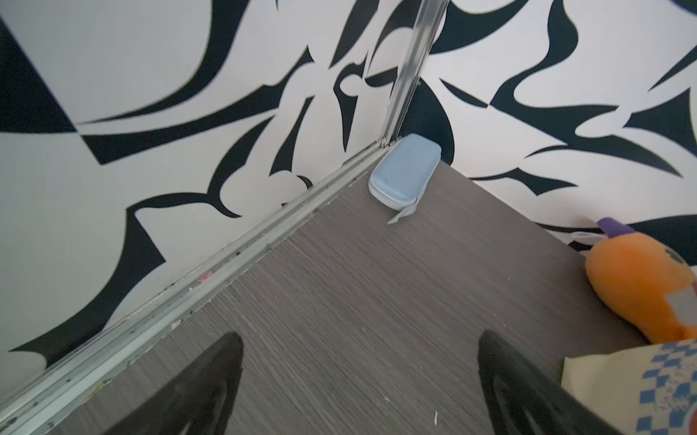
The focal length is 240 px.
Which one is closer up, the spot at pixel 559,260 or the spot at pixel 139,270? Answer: spot at pixel 139,270
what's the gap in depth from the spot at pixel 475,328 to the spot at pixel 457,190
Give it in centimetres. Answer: 16.7
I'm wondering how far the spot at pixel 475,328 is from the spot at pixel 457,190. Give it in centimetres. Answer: 24.5
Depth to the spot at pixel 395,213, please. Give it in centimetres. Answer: 38.7
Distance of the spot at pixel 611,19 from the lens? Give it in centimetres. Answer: 30.8
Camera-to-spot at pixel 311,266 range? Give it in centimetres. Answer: 30.2
